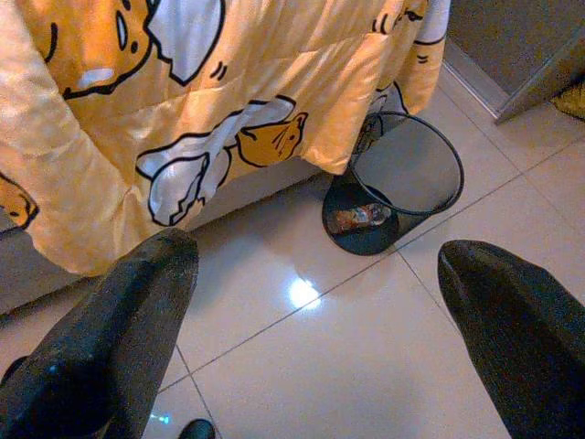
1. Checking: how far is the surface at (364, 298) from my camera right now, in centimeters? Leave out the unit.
84.6
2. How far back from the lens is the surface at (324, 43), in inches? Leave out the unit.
19.4
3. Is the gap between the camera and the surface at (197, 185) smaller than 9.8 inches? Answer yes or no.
no
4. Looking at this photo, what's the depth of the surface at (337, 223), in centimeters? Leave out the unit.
88.1
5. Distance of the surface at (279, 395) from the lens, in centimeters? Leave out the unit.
73.0
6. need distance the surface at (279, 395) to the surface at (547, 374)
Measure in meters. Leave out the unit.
0.742
